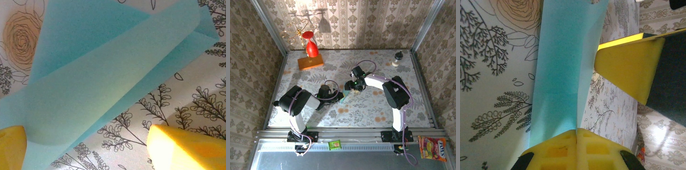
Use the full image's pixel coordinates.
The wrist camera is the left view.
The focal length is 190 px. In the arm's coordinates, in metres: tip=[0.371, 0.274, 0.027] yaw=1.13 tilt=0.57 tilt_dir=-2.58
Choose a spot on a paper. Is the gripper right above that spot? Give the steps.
Paper: pixel (90, 73)
Where the gripper would land: (90, 131)
Offset right in the image ≈ 0.001 m
Offset up in the image ≈ 0.031 m
Image right, in the arm's axes = (cos(yaw), sin(yaw)) = (cos(1.13), sin(1.13)) = (0.427, 0.904)
Image up, in the arm's axes = (-sin(yaw), cos(yaw)) = (-0.904, 0.427)
Move = offset right × image right + offset up × image up = 0.001 × (0.427, 0.904) + 0.031 × (-0.904, 0.427) = (-0.028, 0.014) m
Goal = tip + move = (0.371, 0.274) + (-0.028, 0.014) = (0.343, 0.288) m
Length of the move = √((-0.028)² + 0.014²) = 0.031 m
Lined up (within 0.02 m)? 0.031 ≥ 0.02, so no
